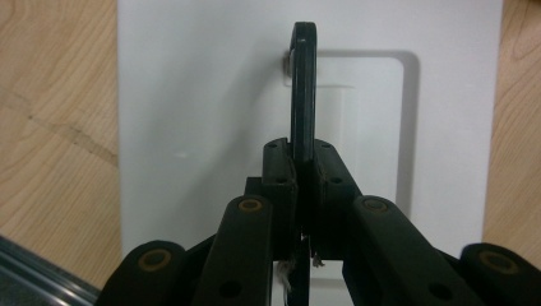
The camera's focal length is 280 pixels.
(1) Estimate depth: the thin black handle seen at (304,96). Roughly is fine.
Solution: 9 cm
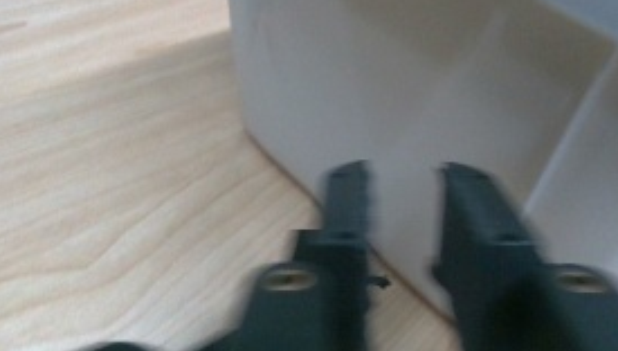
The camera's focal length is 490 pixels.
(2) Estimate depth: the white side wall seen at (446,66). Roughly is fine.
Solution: 10 cm
